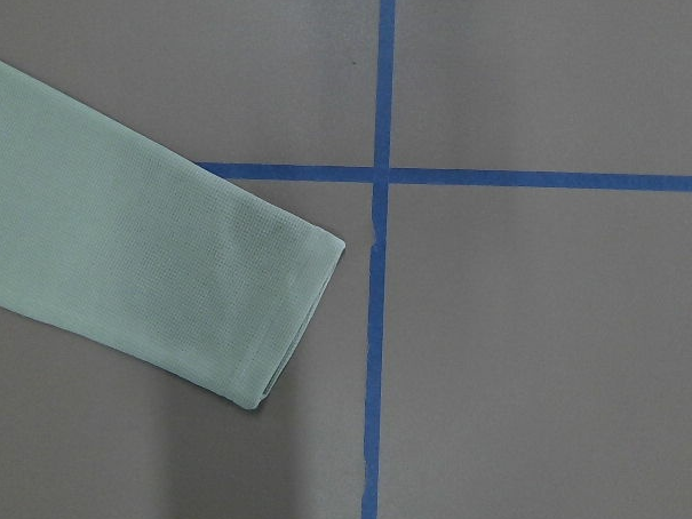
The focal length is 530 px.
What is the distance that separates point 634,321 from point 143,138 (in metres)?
0.34

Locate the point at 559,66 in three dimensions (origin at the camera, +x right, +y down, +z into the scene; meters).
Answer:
(0.139, -0.125, 0.343)

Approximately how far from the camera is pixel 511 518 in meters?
0.34

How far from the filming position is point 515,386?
342 millimetres

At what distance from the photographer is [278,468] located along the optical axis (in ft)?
1.13

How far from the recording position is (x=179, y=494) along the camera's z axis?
344 millimetres

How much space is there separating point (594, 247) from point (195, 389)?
275 millimetres

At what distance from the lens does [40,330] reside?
34.6 cm

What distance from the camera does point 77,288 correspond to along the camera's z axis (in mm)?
346

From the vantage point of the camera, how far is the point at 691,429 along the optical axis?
34.1 cm

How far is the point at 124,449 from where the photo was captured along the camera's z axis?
34.5cm

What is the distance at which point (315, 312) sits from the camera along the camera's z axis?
344 millimetres

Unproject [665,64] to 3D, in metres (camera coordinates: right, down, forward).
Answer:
(0.207, -0.127, 0.342)

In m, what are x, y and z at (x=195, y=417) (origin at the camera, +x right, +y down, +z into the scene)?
(-0.098, 0.103, 0.344)

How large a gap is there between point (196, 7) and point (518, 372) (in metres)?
0.32

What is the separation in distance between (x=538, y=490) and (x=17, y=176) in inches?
15.60

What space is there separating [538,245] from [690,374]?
0.13 m

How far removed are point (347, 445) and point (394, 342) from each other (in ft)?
0.24
